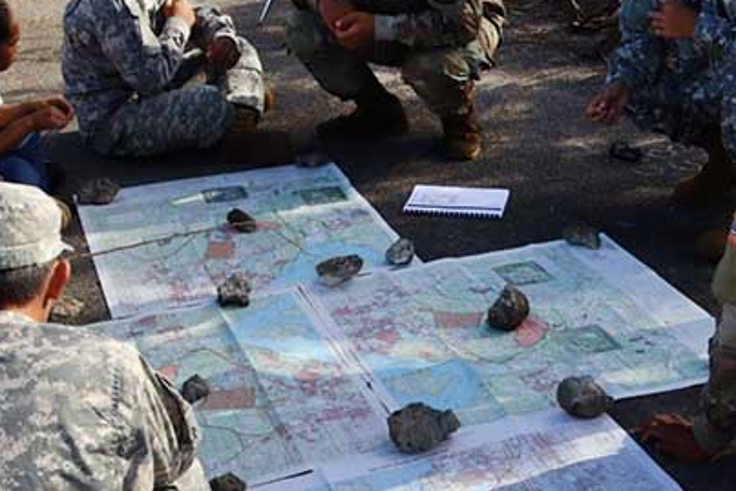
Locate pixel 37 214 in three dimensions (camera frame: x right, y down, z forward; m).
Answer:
(-0.70, -0.06, 2.75)

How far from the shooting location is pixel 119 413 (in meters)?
2.65

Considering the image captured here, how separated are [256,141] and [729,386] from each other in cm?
293

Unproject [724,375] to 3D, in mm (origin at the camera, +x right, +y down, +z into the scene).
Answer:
(958, 348, 3320)

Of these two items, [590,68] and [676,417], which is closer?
[676,417]

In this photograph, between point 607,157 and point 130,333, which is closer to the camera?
point 130,333

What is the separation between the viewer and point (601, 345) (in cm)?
410

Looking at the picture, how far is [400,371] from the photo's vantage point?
13.1 ft

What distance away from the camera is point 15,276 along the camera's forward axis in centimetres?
270

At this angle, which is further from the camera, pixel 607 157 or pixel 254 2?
pixel 254 2

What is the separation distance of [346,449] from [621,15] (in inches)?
96.2

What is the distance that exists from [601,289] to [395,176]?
1.36 metres

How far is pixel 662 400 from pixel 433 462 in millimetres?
776

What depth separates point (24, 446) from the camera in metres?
2.53

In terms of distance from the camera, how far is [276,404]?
3863 mm

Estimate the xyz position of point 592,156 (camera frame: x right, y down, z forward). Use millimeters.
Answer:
(1013, -403, 5655)

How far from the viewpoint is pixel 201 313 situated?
14.5 feet

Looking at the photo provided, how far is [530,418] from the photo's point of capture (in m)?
3.71

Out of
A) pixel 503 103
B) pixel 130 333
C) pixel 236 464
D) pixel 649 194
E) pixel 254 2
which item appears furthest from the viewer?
pixel 254 2

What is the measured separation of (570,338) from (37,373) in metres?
2.06

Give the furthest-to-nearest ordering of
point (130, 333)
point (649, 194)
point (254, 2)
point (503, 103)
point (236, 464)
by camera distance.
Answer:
point (254, 2) > point (503, 103) > point (649, 194) > point (130, 333) > point (236, 464)

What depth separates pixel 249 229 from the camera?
5059 millimetres

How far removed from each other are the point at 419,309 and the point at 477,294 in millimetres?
232
